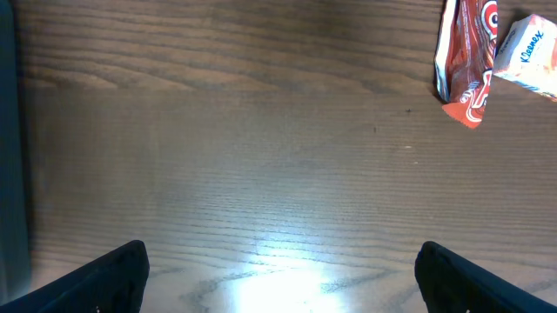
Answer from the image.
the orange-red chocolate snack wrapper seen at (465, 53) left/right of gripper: right
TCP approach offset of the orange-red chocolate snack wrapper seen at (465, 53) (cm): 21.6
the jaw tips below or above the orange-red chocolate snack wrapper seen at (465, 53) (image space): below
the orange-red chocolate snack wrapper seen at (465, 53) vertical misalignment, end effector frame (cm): 4.3 up
